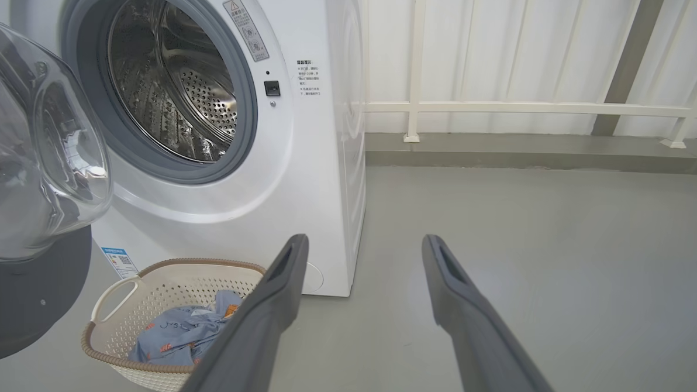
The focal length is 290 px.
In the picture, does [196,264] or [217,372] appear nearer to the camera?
[217,372]

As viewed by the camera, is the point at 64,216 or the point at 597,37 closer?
the point at 64,216

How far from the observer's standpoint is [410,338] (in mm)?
555

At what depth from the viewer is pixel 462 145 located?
3.992 ft

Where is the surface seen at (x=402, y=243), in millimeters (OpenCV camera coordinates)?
(148, 132, 797)

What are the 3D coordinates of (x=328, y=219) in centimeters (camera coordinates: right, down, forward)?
(-3.7, 4.1, 51.7)

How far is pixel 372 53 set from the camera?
3.678 ft

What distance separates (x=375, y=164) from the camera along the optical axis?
1242 millimetres

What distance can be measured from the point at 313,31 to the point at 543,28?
1.076 m

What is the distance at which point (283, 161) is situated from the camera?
0.478 metres

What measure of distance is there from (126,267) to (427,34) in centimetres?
121.2

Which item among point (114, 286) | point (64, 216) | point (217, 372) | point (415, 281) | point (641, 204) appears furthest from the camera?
point (641, 204)

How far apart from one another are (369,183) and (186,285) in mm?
694

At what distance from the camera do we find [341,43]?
0.440 meters

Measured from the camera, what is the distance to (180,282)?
61.5cm

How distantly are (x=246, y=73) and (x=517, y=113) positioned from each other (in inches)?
49.15

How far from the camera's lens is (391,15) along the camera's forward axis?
1.062 metres

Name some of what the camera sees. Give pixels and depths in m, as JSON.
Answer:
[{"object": "basket", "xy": [158, 291], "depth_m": 0.589}, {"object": "white railing", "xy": [537, 108], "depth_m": 1.125}]
